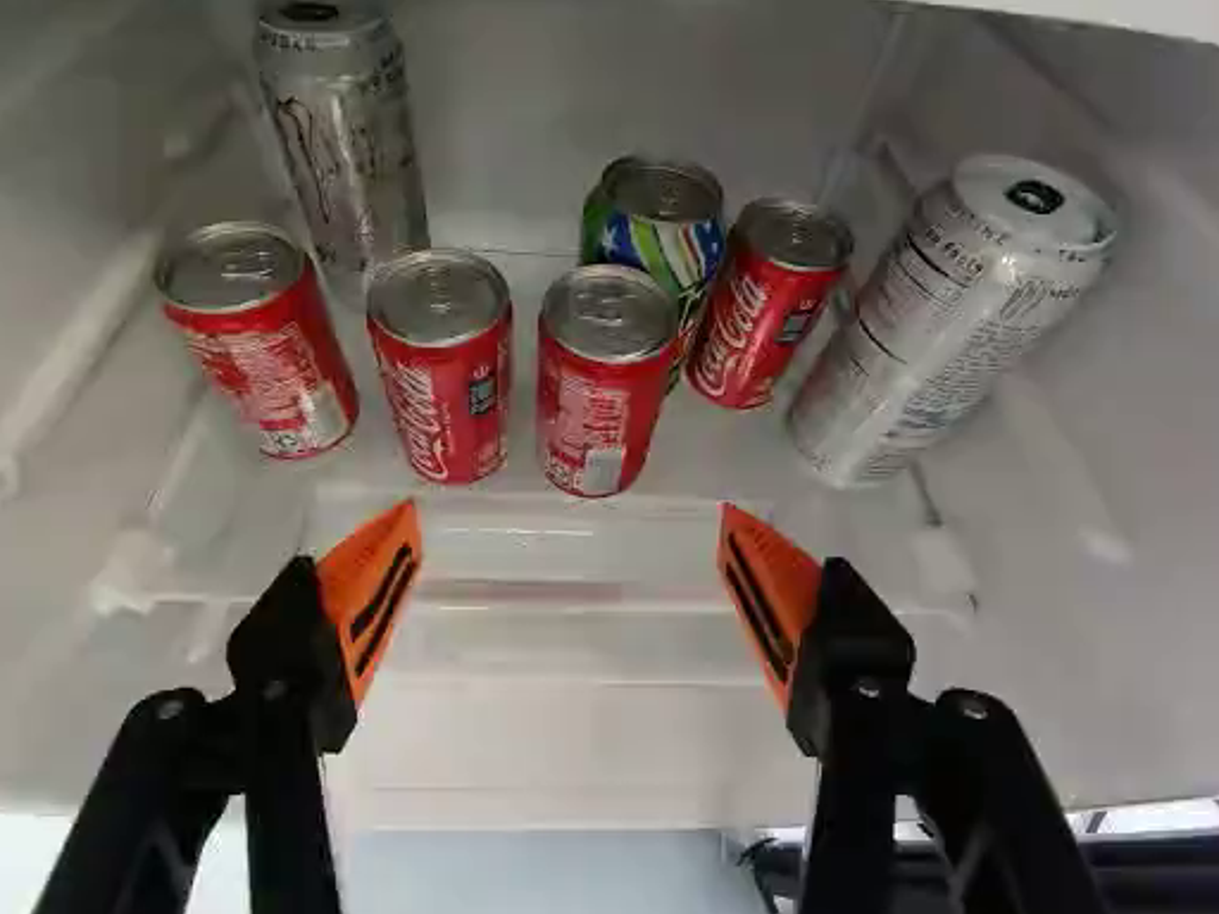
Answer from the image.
> To get to the tall silver can at pixel (348,158), what vertical direction in the photo does the tall white can at pixel (951,324) need to move in?
up
> Is the tall white can at pixel (951,324) narrow enough to fit between gripper fingers opened all the way to 150 millimetres? True or false?
true
> Which side of the image would the green-and-blue can at pixel (670,251) move toward on its way to the tall silver can at pixel (348,158), the left or the right?
left
